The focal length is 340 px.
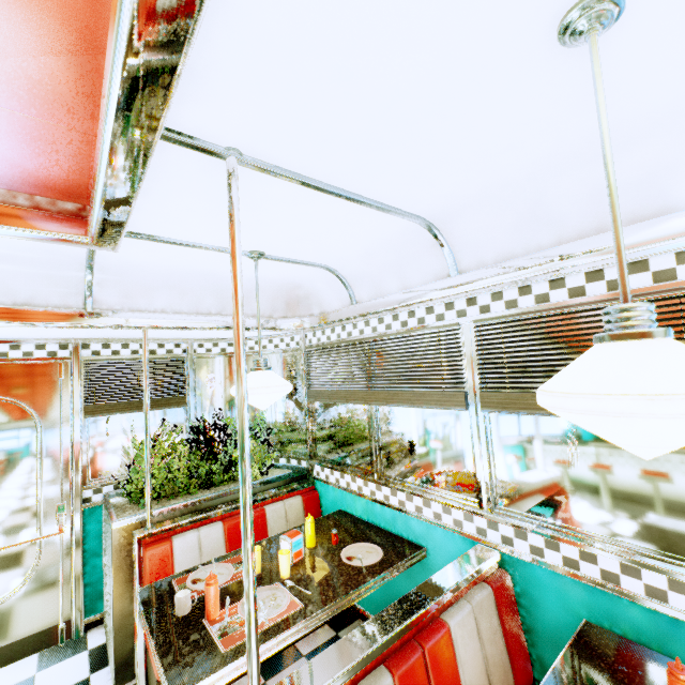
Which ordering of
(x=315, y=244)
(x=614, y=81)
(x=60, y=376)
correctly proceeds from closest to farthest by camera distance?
(x=614, y=81) < (x=315, y=244) < (x=60, y=376)

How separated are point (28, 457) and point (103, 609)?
1.61m

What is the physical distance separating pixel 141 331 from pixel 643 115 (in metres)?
3.55

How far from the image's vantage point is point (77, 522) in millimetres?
3154

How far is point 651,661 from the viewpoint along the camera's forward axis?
148 centimetres

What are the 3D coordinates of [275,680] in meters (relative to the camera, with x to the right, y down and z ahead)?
(-0.49, 2.49, 2.53)

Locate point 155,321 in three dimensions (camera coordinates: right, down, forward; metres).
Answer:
(-1.49, -0.17, 2.74)

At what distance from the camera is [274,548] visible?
2639 millimetres

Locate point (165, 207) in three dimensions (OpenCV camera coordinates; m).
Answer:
(-0.88, -0.67, 1.70)

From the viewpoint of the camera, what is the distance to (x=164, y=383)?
3.79 meters

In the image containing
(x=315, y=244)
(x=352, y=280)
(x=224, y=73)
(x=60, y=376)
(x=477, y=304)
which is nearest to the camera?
(x=224, y=73)

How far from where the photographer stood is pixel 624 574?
161 cm

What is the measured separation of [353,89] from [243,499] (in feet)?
4.58

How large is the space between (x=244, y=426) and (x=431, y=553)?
2018mm

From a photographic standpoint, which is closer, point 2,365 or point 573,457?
point 573,457

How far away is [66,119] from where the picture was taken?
4.07 ft

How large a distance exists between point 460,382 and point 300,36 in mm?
1958

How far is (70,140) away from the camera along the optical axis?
4.46 ft

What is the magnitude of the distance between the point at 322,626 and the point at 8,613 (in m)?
2.63

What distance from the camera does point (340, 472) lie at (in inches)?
129

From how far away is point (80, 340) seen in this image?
10.8ft

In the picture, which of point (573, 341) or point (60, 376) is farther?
point (60, 376)

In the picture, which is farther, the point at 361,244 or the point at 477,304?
the point at 361,244
